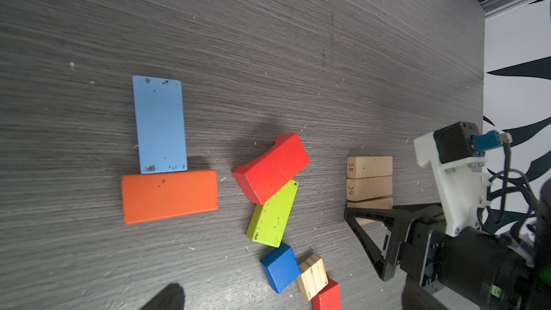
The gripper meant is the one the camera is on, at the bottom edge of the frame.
Compared with the jaws, the orange plank at pixel (168, 195) is off to the left.
In the gripper's forward direction, the gap from the tips to the orange plank at pixel (168, 195) measures 2.9 in.
